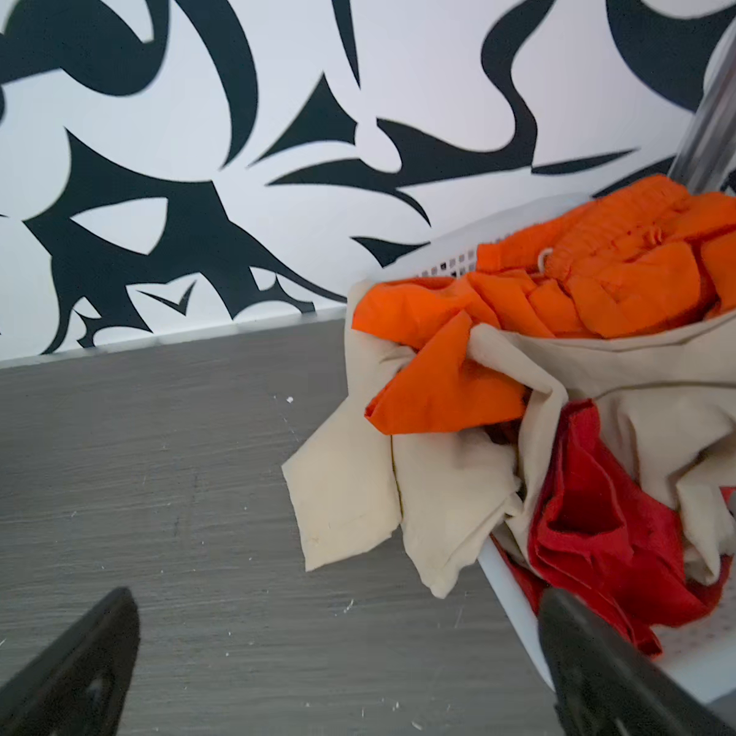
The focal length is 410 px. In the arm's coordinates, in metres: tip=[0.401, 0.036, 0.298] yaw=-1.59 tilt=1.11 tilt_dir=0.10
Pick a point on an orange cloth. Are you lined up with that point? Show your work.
Orange cloth: at (659, 256)
Spot straight below the gripper: (422, 667)
Error right in the image ≈ 0.198 m
Error up in the image ≈ 0.212 m
Image right, in the arm's axes = (cos(yaw), sin(yaw)) = (cos(-1.59), sin(-1.59)) = (-0.019, -1.000)
Image up, in the arm's axes = (-sin(yaw), cos(yaw)) = (1.000, -0.019)
Move = error right · image right + error up · image up = 0.198 · (-0.019, -1.000) + 0.212 · (1.000, -0.019) = (0.208, -0.202) m
Goal = tip + move = (0.401, 0.036) + (0.208, -0.202) = (0.609, -0.166) m
Distance to move = √(0.208² + (-0.202)²) = 0.290 m
Lined up (within 0.02 m)? 0.290 ≥ 0.02, so no
